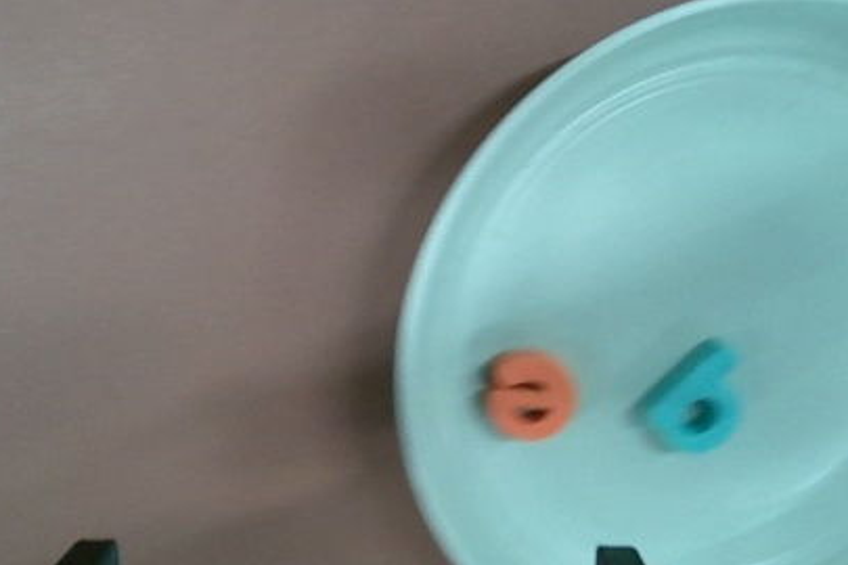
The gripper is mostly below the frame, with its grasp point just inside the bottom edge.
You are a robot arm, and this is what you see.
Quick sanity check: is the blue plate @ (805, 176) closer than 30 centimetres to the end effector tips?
Yes
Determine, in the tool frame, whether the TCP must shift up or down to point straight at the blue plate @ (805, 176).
Up
